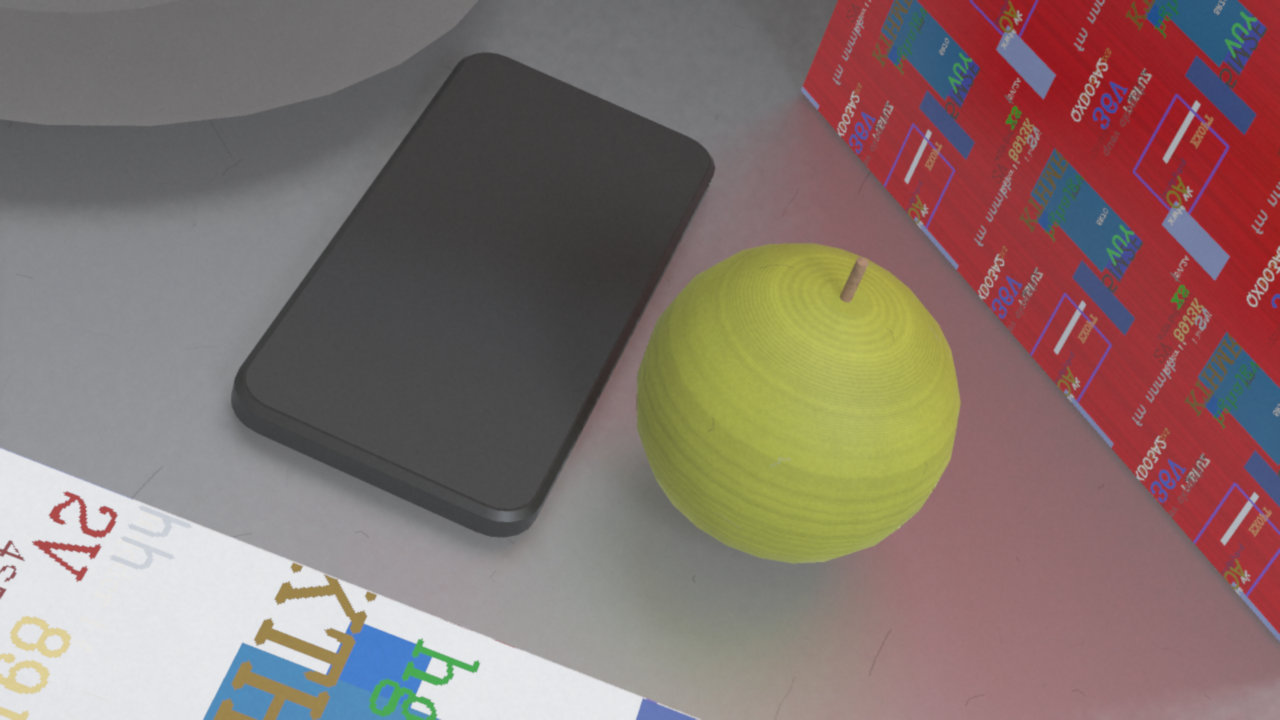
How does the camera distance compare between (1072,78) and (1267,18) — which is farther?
(1072,78)

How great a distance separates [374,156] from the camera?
0.54 m

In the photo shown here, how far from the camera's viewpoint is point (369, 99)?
55.6cm

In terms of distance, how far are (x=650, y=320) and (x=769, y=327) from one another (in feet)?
0.27

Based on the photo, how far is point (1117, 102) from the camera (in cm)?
51.3

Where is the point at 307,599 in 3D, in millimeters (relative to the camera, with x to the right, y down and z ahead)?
(-36, 26, 247)

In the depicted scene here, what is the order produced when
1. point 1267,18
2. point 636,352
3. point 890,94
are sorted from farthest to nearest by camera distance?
point 890,94, point 636,352, point 1267,18

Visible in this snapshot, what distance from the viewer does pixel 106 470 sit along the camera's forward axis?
45.5 cm

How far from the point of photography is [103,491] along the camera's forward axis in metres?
0.25

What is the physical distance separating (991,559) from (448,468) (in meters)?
0.12

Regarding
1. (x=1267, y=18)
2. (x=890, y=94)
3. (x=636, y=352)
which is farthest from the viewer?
(x=890, y=94)

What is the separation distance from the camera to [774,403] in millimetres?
445

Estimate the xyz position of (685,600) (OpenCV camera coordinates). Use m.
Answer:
(0.009, 0.049, 0.473)

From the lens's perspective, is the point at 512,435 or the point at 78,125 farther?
the point at 78,125

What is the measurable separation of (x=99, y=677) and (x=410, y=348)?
0.26 metres

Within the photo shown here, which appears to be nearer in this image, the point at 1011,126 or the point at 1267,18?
the point at 1267,18

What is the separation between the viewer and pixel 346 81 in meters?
0.53

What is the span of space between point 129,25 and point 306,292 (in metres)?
0.09

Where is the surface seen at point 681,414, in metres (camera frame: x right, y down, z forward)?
(0.008, 0.011, 0.455)

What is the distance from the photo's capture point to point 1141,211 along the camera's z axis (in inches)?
20.27

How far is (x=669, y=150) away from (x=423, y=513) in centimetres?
13.2

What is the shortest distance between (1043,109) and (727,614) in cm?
14.6

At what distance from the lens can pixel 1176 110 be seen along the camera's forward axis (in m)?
0.50
